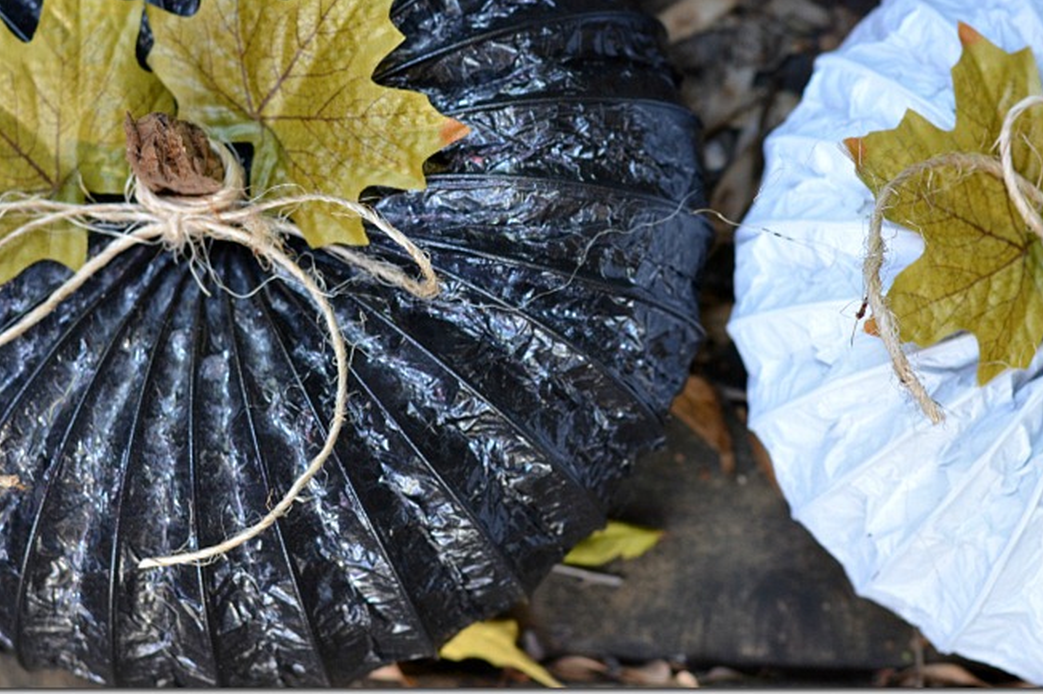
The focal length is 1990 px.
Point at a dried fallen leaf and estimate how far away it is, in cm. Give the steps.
Position in the image: (613, 544)
Endpoints: (563, 558), (661, 531)
Size in the image = sqrt((661 - 563)^2 + (558 - 531)^2) = 102 px
Actual size: about 3.7 cm
Distance from the camera = focal length * actual size / size in the image = 1990 * 3.7 / 102 = 72.2 cm
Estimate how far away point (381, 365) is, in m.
0.585
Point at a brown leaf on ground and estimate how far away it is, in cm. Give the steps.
Position in the image: (706, 419)
Endpoints: (687, 382), (733, 472)
Size in the image = sqrt((733 - 687)^2 + (472 - 382)^2) = 101 px
Actual size: about 3.6 cm
Distance from the camera = focal length * actual size / size in the image = 1990 * 3.6 / 101 = 70.9 cm
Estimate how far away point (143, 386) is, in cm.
58.1
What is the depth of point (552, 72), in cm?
60.4
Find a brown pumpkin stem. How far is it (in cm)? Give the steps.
Position in the image: (171, 155)
Endpoints: (123, 125), (221, 187)
Size in the image = sqrt((221 - 123)^2 + (187 - 125)^2) = 116 px
Actual size: about 3.2 cm
Distance from the camera = focal length * actual size / size in the image = 1990 * 3.2 / 116 = 54.9 cm
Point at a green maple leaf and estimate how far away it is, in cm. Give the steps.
Position in the image: (979, 213)
Endpoints: (979, 34), (983, 382)
Size in the image = sqrt((983 - 979)^2 + (382 - 34)^2) = 348 px
Actual size: about 10.3 cm
Distance from the camera = focal length * actual size / size in the image = 1990 * 10.3 / 348 = 58.9 cm
